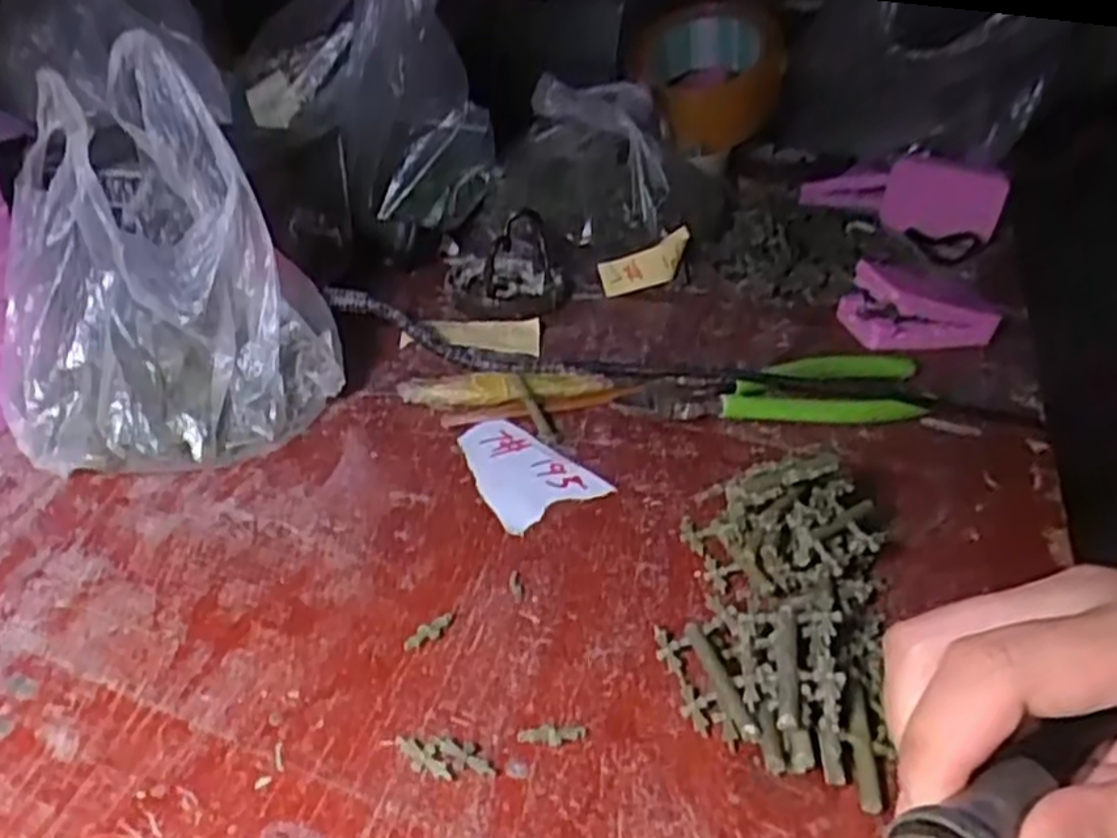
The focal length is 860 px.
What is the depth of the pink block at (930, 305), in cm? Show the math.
Endpoints: (839, 300), (999, 326)
True size ≈ 9.0 cm
Apparent size = √((999 − 839)² + (326 − 300)²) = 162 px
Distance from the camera = focal length × true size ÷ apparent size = 860 × 9.0 ÷ 162 = 47.8 cm
